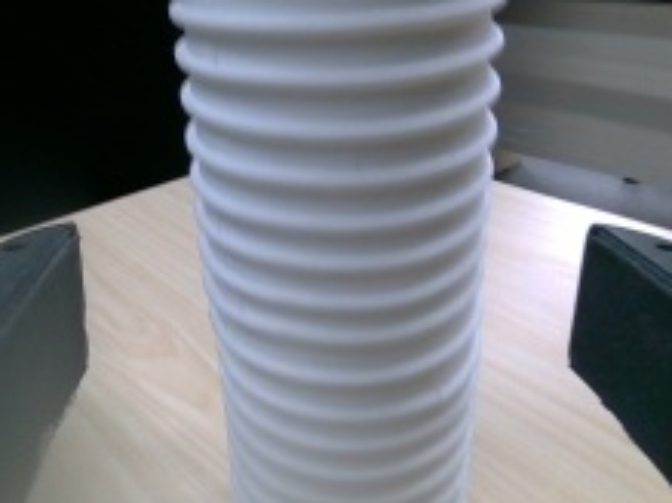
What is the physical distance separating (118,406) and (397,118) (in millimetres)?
252

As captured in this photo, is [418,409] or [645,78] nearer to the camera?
[418,409]

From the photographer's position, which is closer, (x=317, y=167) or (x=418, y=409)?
(x=317, y=167)

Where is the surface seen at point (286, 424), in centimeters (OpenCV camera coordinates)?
(-1.5, 5.2, 20.1)

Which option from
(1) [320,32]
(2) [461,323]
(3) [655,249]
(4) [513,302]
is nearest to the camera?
(3) [655,249]

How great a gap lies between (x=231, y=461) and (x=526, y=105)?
1676 millimetres

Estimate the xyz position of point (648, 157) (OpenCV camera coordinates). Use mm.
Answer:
(712, -217, 1597)

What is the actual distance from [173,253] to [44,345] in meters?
0.42

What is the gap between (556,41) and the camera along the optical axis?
5.403 feet

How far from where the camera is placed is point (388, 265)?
17.0cm

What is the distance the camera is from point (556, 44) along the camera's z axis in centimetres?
164.9

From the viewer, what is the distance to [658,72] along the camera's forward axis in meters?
1.51

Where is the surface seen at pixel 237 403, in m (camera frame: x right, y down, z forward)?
(-0.032, 0.049, 0.216)

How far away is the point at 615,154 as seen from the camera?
1653 mm

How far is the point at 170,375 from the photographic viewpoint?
0.36 meters

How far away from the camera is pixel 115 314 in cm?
41.8

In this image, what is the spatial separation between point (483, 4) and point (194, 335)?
11.52 inches

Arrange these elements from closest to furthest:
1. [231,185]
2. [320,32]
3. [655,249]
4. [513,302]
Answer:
[655,249], [320,32], [231,185], [513,302]

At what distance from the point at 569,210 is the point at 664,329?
48.2 cm

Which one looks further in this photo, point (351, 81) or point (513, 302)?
point (513, 302)

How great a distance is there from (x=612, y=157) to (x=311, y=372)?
1.64 meters

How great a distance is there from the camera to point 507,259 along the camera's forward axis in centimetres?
47.6

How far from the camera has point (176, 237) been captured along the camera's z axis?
0.52 meters
